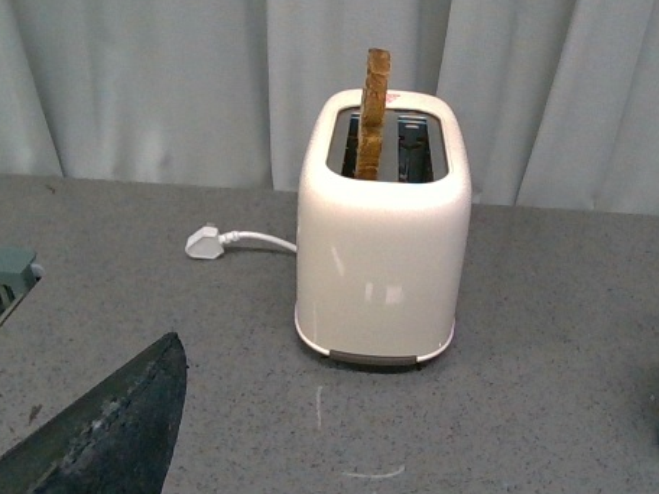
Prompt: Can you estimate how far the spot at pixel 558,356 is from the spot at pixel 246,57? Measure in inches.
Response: 18.0in.

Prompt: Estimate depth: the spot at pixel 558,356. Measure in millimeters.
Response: 493mm.

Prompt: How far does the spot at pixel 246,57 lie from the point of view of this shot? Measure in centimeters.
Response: 65.8cm.

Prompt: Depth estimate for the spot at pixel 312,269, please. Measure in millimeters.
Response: 436mm.

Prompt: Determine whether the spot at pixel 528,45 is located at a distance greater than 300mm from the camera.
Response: Yes.

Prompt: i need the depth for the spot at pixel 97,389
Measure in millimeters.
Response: 84mm.

